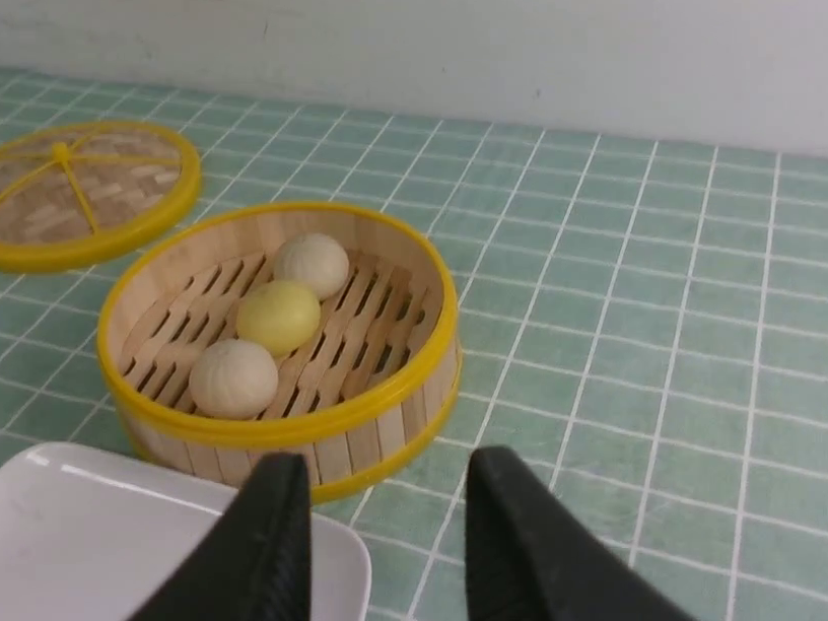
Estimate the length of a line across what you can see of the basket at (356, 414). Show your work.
Actual size ≈ 22.4 cm
Edges: (99, 319), (459, 371)
Size in the image = √((459 - 99)² + (371 - 319)²) = 364 px
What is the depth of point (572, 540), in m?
0.091
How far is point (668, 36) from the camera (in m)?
0.737
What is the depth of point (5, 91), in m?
1.013
